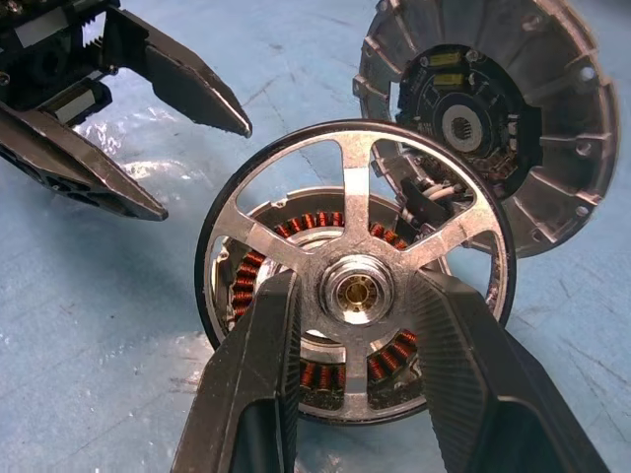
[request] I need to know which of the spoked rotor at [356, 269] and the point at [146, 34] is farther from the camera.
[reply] That's the point at [146, 34].
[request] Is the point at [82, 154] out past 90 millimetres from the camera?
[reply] yes
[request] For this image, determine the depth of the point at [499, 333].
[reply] Roughly 68 millimetres.
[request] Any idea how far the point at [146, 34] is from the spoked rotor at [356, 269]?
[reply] 138 millimetres
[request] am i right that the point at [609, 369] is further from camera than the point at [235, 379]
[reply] yes
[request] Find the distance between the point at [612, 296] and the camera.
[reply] Somewhere near 175 millimetres.
